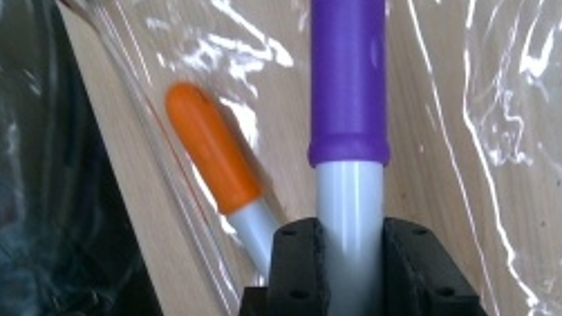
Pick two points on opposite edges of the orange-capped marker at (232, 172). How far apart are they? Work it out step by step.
Physical size ≈ 1.6 cm
Edge pixels: (209, 185), (250, 163)
Size in the image = √((250 − 209)² + (185 − 163)²) = 47 px
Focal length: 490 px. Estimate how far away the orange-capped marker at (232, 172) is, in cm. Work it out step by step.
Distance = focal length × physical size ÷ size in the image = 490 × 1.6 ÷ 47 = 16.7 cm
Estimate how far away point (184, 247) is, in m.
0.185
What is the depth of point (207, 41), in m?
0.170
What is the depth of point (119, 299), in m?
0.250
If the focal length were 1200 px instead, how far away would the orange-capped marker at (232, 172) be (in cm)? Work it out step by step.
Distance = focal length × physical size ÷ size in the image = 1200 × 1.6 ÷ 47 = 40.9 cm
